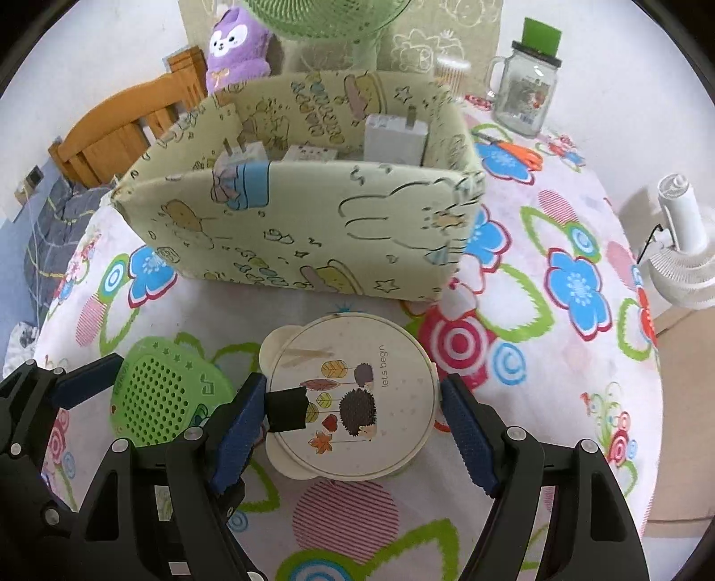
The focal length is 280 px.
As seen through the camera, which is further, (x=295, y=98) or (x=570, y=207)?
(x=570, y=207)

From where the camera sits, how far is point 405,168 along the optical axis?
8.7 cm

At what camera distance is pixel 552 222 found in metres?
0.205

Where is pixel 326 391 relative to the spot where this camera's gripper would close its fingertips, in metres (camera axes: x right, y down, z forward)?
(-0.013, -0.001, -0.020)

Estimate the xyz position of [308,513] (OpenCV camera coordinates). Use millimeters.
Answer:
(-26, 115, 119)

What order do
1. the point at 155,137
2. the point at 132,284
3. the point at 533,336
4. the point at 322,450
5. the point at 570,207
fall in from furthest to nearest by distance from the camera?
1. the point at 155,137
2. the point at 570,207
3. the point at 132,284
4. the point at 533,336
5. the point at 322,450

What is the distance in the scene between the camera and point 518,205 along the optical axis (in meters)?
0.214

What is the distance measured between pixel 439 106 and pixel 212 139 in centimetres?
17.8

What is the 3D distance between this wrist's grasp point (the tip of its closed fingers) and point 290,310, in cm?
7.1

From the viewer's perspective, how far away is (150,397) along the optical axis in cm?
11.2

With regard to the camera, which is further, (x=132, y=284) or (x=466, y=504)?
(x=132, y=284)

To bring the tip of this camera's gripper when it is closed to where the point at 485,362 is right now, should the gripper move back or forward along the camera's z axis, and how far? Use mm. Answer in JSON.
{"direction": "forward", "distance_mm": 24}

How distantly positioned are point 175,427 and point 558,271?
282mm

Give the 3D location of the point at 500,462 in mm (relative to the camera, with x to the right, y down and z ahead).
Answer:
(41, 45, 61)

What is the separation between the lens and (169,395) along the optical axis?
0.368ft

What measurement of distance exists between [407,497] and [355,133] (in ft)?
0.876

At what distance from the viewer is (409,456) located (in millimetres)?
98

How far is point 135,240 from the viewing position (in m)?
0.219

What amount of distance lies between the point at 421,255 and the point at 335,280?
0.052 meters

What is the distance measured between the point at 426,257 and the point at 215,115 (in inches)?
8.30

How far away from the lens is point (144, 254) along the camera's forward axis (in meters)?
0.209

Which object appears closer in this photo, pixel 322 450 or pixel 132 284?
pixel 322 450

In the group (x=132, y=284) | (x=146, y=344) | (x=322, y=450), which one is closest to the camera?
(x=322, y=450)

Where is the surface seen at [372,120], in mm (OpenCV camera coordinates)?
(13, -139, 172)

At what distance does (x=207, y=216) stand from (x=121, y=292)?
175 mm

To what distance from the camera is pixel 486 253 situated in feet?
0.621

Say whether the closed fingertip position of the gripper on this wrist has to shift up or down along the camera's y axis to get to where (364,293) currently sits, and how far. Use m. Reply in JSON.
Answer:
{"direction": "up", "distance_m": 0.044}
